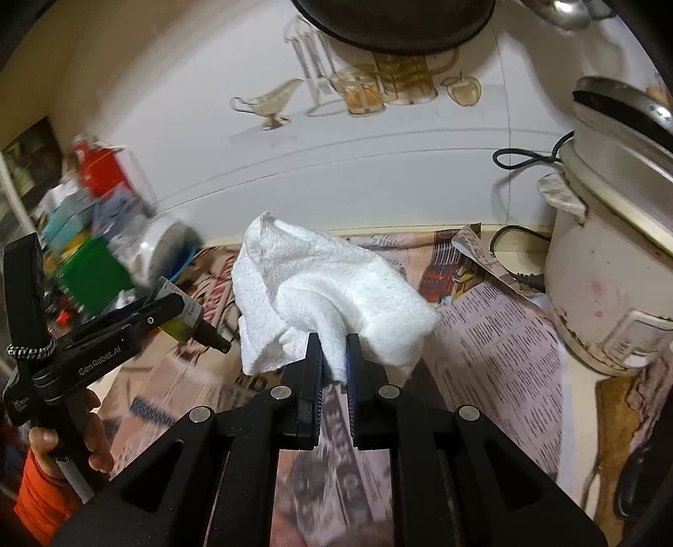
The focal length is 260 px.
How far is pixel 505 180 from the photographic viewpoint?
301 mm

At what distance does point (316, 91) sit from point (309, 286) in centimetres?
31.2

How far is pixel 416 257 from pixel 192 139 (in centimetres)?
48.4

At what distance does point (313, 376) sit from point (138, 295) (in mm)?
610

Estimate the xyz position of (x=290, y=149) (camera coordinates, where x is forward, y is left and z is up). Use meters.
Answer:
(0.385, 0.063, 0.212)

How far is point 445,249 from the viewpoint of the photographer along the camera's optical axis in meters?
0.399

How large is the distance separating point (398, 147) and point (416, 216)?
0.401 feet

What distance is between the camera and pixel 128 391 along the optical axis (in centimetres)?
36.9

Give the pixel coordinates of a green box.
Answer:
[95,274]

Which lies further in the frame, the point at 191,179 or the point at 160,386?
the point at 191,179

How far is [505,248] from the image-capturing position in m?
0.335

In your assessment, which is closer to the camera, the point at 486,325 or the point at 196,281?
the point at 486,325

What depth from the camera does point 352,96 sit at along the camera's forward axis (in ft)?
0.969

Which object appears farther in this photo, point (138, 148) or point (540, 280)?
point (138, 148)

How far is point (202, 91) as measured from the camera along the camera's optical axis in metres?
0.329

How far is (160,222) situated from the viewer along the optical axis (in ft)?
1.585

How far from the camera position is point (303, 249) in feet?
0.517

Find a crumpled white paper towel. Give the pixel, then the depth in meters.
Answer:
(328, 290), 0.148 meters

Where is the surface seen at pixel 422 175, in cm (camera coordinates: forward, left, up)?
(34.9, -14.1, 15.5)

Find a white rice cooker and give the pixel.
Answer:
(609, 294)
